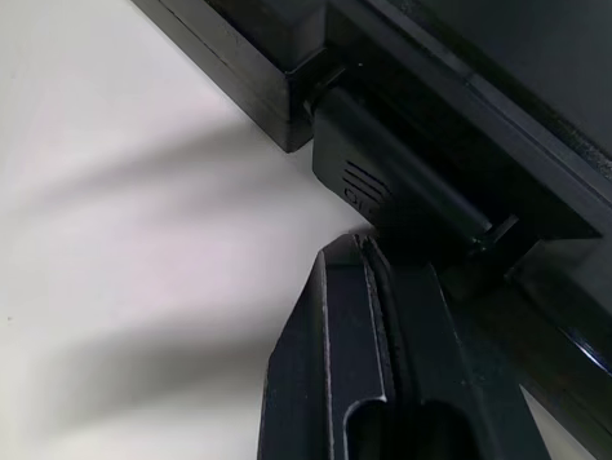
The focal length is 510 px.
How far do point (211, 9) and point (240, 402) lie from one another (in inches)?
2.74

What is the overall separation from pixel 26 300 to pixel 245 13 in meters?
0.071

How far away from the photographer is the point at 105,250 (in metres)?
0.104

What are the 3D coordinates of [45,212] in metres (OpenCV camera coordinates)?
(-0.055, -0.004, 0.106)

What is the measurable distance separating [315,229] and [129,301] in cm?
4.0

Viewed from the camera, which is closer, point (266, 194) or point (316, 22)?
point (316, 22)

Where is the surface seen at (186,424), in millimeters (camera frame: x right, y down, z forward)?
(-22, 36, 95)

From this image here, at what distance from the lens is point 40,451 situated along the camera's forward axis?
0.093m

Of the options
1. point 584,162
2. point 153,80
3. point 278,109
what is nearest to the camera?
point 584,162

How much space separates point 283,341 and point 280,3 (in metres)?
0.049

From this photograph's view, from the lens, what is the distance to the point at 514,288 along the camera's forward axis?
0.235 feet

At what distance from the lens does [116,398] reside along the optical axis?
0.096m

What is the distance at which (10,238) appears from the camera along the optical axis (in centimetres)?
10.5

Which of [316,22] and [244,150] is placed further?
[244,150]

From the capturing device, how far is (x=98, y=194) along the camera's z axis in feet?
0.352

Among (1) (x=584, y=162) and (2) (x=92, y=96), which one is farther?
(2) (x=92, y=96)

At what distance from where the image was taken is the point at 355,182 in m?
0.086

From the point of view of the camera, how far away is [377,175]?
0.259 ft

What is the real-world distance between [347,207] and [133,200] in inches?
1.77

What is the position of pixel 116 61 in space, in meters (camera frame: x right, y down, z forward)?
(-0.044, -0.039, 0.116)

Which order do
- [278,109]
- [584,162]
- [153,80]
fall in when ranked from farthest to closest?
[153,80], [278,109], [584,162]

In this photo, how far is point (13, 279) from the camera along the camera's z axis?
10.2 cm
